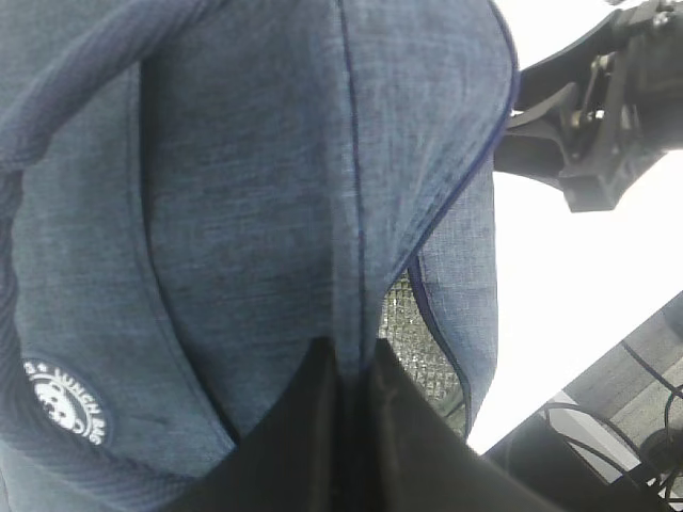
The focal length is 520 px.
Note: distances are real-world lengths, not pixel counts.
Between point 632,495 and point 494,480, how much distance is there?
2.060 feet

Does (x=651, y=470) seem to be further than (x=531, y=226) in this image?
Yes

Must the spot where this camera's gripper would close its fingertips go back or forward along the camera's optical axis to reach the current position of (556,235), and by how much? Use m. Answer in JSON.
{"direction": "forward", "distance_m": 0.302}

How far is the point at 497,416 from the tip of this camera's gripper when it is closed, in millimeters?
342

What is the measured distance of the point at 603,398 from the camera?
1.332 metres

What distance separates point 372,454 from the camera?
3.09 inches

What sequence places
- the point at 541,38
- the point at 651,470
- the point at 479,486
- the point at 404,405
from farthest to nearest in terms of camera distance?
1. the point at 651,470
2. the point at 541,38
3. the point at 404,405
4. the point at 479,486

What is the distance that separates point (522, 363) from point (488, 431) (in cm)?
6.1

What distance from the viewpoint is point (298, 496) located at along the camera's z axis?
6.3 centimetres

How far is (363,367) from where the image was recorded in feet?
0.330

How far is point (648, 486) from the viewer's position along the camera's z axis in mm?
566

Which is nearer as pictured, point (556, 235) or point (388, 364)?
point (388, 364)

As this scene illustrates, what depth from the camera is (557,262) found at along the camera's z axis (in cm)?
42.4

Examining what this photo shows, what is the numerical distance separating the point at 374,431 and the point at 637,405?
1542 millimetres

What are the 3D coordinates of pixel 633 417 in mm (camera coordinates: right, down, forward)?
(751, 461, 1363)

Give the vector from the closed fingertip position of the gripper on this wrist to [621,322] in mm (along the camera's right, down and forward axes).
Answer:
(233, 36, 326)

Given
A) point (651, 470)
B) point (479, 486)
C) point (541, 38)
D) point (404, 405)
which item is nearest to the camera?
point (479, 486)

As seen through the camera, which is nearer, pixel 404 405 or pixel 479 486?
pixel 479 486

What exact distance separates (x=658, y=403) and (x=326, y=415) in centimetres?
158.9

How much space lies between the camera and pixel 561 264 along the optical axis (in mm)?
425

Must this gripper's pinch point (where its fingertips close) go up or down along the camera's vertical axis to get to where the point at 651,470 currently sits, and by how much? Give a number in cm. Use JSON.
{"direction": "down", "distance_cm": 21.8}

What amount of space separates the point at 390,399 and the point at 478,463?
19 millimetres

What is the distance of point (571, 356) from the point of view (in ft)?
1.429

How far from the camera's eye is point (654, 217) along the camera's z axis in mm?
444

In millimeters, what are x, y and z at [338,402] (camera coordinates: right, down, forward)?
(0, 29, 94)

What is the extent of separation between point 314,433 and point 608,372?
4.772 feet

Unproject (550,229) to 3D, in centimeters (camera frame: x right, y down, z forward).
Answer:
(16.6, -0.7, 42.0)
